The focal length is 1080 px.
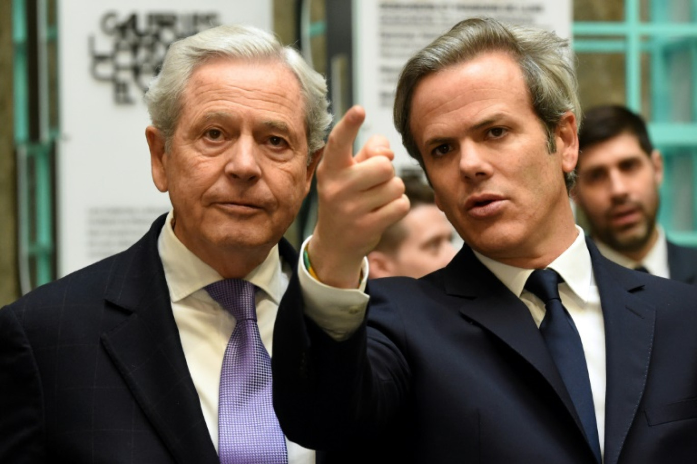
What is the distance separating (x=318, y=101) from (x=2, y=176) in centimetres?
470

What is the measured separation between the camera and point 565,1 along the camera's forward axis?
498 cm

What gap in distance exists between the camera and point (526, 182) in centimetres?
247

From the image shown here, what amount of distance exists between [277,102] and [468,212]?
0.56 m

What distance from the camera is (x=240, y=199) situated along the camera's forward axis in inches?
101

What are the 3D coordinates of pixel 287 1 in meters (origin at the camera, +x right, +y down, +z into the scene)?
(-0.36, -1.37, 6.41)

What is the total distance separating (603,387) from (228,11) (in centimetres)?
340

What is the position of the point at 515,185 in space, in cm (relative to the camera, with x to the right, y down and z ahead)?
(38, -11, 245)

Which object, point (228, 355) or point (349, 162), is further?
point (228, 355)

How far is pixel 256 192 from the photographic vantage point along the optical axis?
101 inches

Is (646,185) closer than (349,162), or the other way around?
(349,162)

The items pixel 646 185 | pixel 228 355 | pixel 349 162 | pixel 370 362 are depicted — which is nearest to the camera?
pixel 349 162

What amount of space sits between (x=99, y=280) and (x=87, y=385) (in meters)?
0.31

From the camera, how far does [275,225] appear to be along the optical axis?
2.61 meters

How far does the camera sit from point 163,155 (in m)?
2.78

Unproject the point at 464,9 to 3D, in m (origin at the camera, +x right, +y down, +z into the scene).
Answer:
(0.54, -1.03, 4.97)

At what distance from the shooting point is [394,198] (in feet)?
5.93

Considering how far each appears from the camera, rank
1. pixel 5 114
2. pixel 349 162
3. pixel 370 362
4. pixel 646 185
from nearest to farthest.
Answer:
1. pixel 349 162
2. pixel 370 362
3. pixel 646 185
4. pixel 5 114

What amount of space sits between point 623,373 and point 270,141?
3.30 ft

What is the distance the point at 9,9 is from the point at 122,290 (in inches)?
195

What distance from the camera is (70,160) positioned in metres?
5.07

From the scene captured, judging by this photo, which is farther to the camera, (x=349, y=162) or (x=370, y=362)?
(x=370, y=362)

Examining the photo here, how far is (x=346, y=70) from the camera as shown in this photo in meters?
4.86
